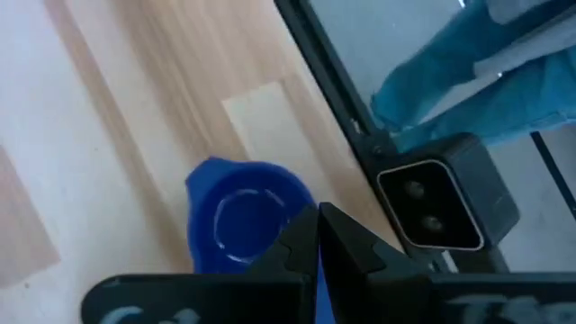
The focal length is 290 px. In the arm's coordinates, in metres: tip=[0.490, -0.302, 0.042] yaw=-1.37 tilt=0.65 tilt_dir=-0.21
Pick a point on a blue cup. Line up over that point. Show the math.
Blue cup: pixel (248, 196)
Where the gripper would land: (289, 220)
Offset right in the picture ≈ -0.023 m
Offset up in the picture ≈ 0.010 m
Picture right, in the arm's axes = (cos(yaw), sin(yaw)) = (cos(-1.37), sin(-1.37)) = (0.199, -0.980)
Picture up, in the arm's axes = (-sin(yaw), cos(yaw)) = (0.980, 0.199)
Move = offset right × picture right + offset up × picture up = -0.023 × (0.199, -0.980) + 0.010 × (0.980, 0.199) = (0.005, 0.025) m
Goal = tip + move = (0.490, -0.302) + (0.005, 0.025) = (0.495, -0.277) m
Length of the move = √(0.005² + 0.025²) = 0.025 m
Lined up already (within 0.02 m)? 0.025 ≥ 0.02, so no
